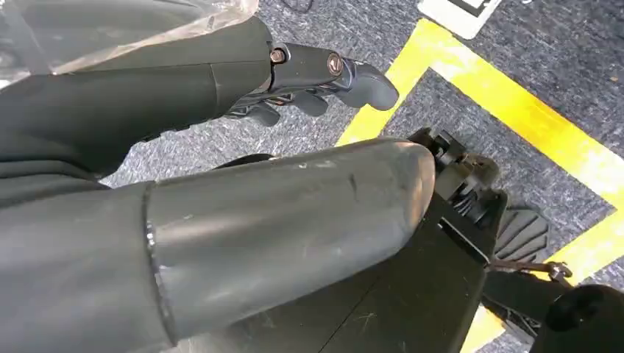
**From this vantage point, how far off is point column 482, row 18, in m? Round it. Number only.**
0.61

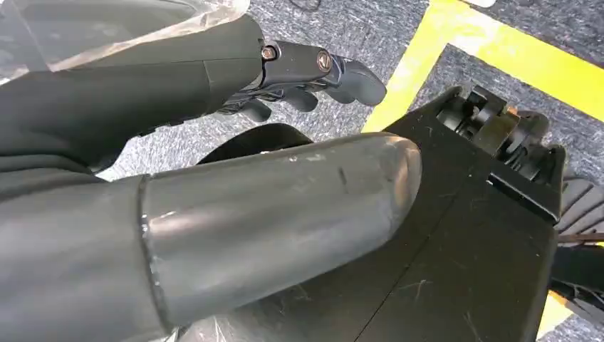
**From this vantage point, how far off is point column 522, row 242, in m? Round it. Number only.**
0.13

